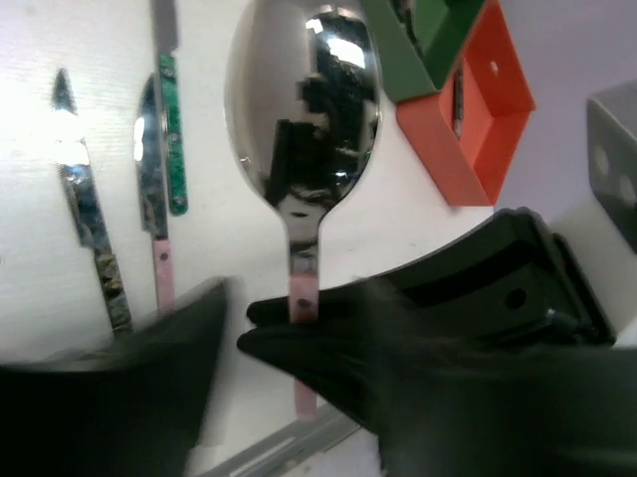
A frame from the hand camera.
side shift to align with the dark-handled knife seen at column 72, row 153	Left 14.9 centimetres.
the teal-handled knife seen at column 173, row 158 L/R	Left.
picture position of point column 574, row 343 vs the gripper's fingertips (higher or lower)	Lower.
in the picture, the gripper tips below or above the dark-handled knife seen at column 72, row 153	Below.
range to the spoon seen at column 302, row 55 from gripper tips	8.3 centimetres.
